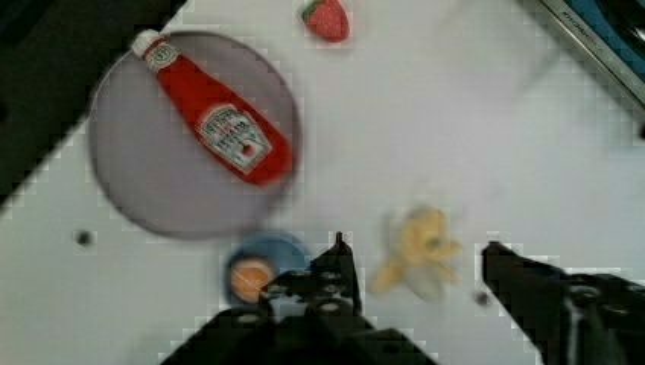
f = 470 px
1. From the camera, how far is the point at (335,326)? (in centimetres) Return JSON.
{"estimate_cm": 10.1}
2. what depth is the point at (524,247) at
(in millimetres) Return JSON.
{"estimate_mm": 580}
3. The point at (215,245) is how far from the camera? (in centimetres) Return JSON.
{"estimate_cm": 56.0}
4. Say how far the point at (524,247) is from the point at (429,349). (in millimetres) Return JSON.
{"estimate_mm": 170}
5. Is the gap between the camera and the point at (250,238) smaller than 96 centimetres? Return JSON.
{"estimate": true}
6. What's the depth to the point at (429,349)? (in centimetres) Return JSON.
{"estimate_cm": 56.8}
